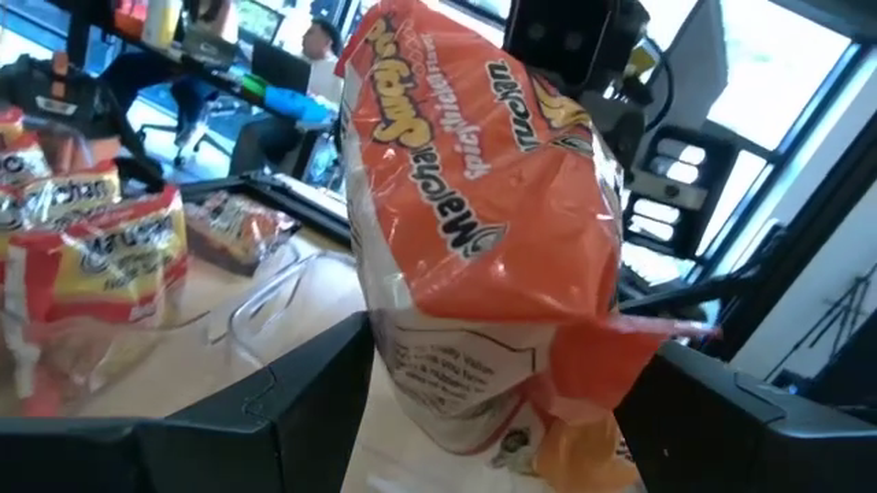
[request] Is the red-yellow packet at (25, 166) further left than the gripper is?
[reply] Yep.
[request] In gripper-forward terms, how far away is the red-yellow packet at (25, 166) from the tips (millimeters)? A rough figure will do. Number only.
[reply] 206
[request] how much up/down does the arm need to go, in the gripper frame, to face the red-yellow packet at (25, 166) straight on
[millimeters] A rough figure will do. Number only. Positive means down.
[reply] -7
